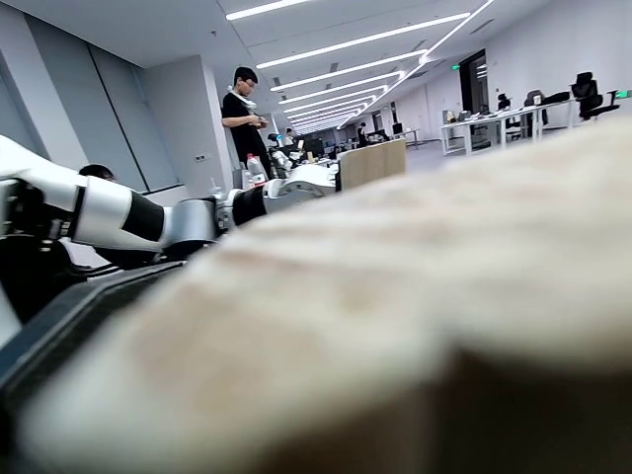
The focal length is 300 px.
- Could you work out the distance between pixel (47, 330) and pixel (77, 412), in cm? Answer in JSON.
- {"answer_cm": 2.2}
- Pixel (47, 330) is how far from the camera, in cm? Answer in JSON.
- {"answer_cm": 7.2}
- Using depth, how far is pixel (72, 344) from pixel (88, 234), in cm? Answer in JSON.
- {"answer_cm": 29.4}
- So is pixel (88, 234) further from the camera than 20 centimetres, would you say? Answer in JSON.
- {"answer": true}
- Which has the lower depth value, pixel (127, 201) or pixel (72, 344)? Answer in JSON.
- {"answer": "pixel (72, 344)"}
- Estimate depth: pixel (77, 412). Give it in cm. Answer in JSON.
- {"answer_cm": 6.4}
